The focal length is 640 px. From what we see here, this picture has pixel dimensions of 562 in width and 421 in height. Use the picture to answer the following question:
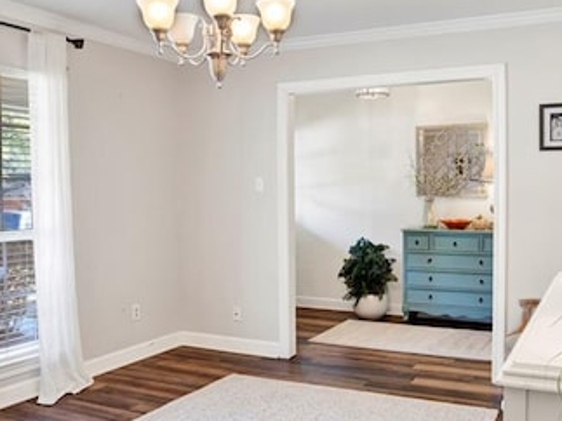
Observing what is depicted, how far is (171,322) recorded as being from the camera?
548 centimetres

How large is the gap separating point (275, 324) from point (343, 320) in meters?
1.56

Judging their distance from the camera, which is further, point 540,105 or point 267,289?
point 267,289

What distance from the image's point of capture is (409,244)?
641 centimetres

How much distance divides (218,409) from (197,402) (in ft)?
0.64

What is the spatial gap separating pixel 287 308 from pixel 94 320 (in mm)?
1471

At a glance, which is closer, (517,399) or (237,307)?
(517,399)

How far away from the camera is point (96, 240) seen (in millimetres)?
4677

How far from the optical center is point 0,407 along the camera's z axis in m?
3.98

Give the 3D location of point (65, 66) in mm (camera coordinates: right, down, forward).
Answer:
(-1424, -950, 4221)

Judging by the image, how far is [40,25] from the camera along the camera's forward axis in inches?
165

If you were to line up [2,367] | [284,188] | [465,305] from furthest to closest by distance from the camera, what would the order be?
[465,305], [284,188], [2,367]

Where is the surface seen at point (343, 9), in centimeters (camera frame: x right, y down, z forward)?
(40, -129, 405)

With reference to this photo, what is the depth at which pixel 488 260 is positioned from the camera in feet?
19.7

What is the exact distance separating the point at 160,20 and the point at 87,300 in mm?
2599

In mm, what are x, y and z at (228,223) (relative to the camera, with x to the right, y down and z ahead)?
(-432, 105, 5356)

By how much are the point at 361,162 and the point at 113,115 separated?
318 cm

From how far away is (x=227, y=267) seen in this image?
5389 mm

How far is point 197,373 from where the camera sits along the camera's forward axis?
473 centimetres

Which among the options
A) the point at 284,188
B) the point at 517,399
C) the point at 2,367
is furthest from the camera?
the point at 284,188

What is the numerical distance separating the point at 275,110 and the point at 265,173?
51 centimetres

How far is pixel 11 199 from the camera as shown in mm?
4081

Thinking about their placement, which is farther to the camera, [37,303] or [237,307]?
[237,307]
